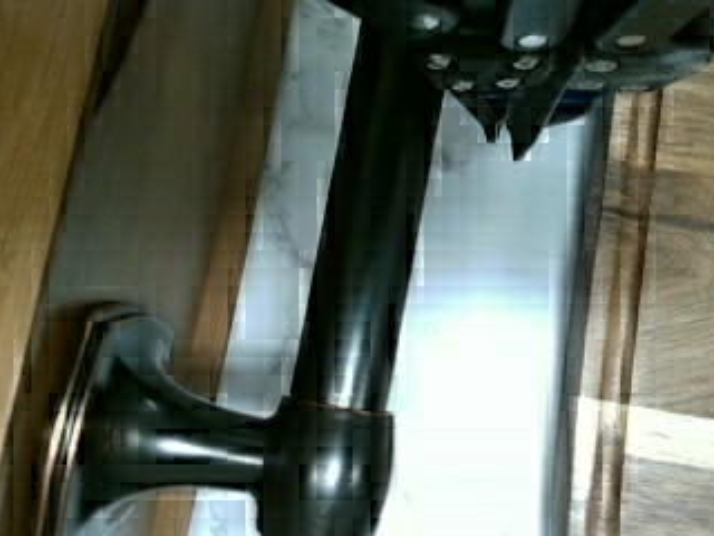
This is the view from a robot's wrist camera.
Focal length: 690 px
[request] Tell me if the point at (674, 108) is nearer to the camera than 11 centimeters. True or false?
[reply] False.
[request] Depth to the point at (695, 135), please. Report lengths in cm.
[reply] ~21 centimeters.
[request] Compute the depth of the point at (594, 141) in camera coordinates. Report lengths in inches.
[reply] ~9 inches.
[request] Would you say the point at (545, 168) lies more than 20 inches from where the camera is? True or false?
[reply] False.
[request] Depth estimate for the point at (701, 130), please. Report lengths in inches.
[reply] ~8 inches.
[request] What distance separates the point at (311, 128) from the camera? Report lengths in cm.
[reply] ~23 centimeters.
